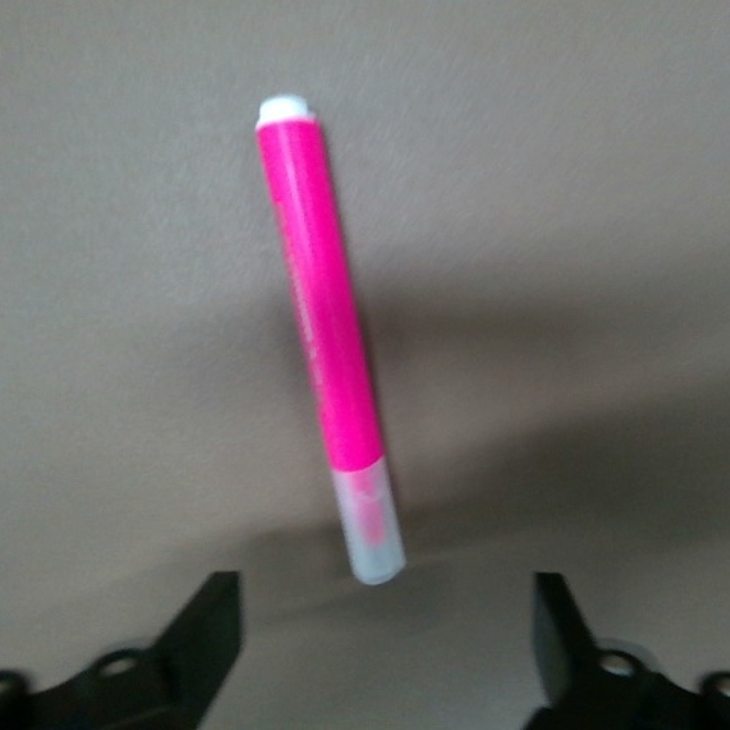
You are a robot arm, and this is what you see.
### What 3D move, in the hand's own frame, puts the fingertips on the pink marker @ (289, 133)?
Go 2.3 cm to the left, 12.2 cm up and 1.0 cm back.

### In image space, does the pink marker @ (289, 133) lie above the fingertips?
Yes.

